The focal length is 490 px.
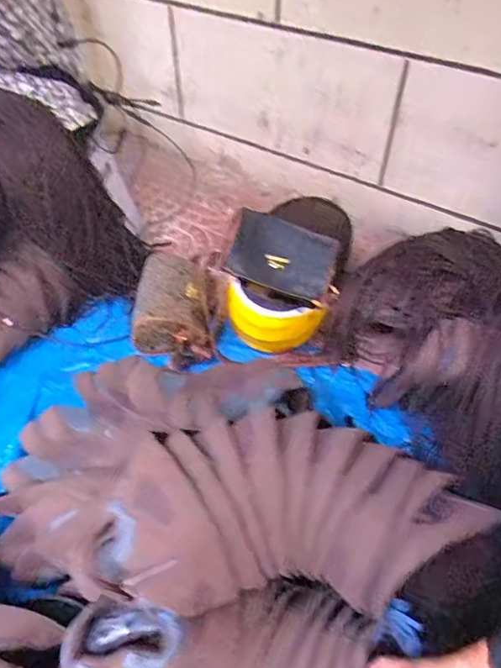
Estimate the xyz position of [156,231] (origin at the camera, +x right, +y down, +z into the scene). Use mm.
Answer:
(-255, -277, 1363)

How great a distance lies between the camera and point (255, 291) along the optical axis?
0.97 m

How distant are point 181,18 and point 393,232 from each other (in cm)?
79.8

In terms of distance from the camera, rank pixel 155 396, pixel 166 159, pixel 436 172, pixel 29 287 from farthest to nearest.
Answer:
pixel 166 159 > pixel 436 172 > pixel 29 287 > pixel 155 396

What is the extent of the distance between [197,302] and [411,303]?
1.437 ft

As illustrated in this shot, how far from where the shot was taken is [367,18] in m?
1.12

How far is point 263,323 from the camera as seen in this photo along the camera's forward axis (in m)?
0.95

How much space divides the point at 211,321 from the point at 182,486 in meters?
0.67

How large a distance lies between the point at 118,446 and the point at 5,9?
2.495 feet

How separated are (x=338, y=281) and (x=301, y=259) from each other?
87mm

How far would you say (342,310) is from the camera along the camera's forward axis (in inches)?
38.86

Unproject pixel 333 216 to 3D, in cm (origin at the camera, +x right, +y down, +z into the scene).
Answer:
(18.9, -26.6, 113.0)

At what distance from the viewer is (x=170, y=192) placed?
145.8 centimetres

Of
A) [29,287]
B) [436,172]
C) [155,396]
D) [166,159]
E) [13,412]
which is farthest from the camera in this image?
[166,159]

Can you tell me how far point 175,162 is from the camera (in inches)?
55.01

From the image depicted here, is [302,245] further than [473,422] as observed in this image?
Yes

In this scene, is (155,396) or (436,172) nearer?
(155,396)

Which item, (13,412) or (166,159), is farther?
(166,159)

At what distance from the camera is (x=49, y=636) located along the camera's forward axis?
0.59 meters

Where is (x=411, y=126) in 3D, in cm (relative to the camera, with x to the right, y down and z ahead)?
(38.6, -49.5, 119.7)

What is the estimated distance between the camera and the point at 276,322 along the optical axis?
36.89 inches

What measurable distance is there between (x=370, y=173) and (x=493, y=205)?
32.2cm

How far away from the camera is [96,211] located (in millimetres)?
1116
